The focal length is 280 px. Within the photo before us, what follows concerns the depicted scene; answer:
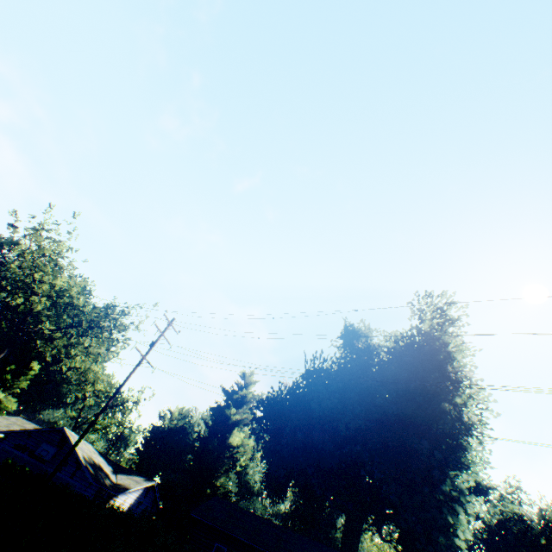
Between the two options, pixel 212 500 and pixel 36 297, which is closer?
pixel 212 500

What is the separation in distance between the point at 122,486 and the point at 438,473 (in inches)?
1090

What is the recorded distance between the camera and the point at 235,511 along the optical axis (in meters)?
26.2

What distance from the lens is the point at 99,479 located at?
22828 millimetres

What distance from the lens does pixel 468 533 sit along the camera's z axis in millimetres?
18469

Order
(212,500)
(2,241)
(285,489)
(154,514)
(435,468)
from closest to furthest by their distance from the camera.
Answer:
(435,468), (212,500), (154,514), (285,489), (2,241)

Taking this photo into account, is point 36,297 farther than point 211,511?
Yes

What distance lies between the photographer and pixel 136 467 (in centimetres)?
5866

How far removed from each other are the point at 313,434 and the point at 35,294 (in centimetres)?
4067

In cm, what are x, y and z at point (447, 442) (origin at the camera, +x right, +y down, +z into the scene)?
(1977, 1927, 3188)

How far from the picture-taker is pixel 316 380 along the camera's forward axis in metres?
25.7

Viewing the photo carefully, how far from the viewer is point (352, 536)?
27969mm

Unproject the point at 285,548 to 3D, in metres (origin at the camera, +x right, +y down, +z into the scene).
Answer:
(0.73, 21.99, 22.23)

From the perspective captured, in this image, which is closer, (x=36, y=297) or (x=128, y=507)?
(x=128, y=507)

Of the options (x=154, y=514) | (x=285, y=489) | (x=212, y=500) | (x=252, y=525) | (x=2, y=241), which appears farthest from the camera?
(x=2, y=241)

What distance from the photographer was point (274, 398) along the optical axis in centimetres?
3444

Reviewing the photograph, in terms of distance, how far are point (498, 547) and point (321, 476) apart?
111 ft

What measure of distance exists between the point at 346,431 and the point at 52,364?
2621 inches

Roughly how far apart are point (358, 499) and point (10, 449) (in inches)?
1205

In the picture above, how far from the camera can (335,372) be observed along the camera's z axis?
36719 millimetres

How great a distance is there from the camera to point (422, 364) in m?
25.0

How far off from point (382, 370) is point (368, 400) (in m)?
4.27

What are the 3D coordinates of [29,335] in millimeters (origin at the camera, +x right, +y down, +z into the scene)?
(-31784, 7626, 35625)
